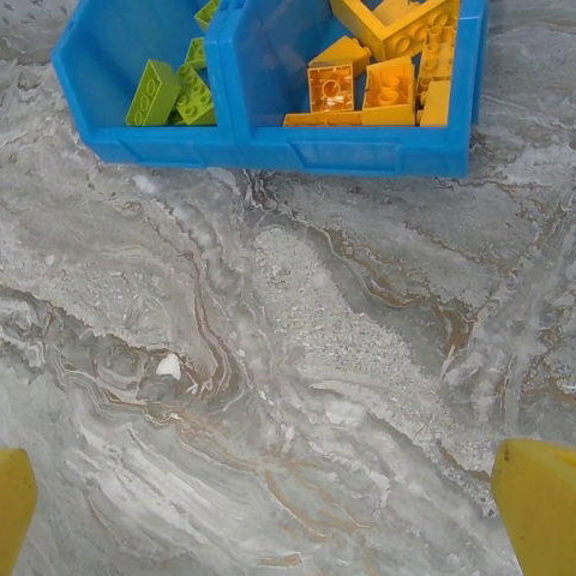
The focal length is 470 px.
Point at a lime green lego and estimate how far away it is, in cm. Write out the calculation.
Pixel: (159, 89)
Endpoints: (144, 125), (168, 64)
Size in the image = sqrt((168 - 144)^2 + (125 - 64)^2) = 66 px
Physical size: about 5.3 cm
Distance = focal length * physical size / size in the image = 470 * 5.3 / 66 = 37.7 cm
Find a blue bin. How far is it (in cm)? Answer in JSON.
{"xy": [261, 45], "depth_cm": 32.0}
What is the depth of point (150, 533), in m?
0.304
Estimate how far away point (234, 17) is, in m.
0.295
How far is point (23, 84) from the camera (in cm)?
57.8
